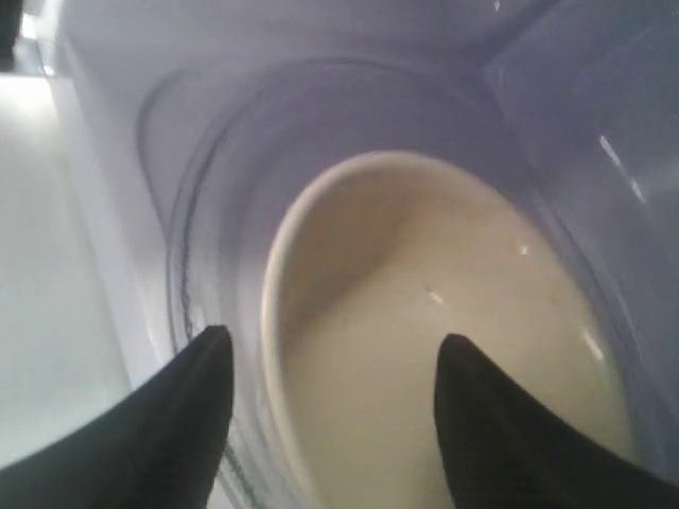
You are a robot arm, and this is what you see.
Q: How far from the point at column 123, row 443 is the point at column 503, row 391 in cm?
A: That's roughly 6.1 cm.
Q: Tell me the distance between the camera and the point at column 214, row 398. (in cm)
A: About 10.0 cm.
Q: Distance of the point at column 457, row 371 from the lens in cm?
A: 10.3 cm, roughly.
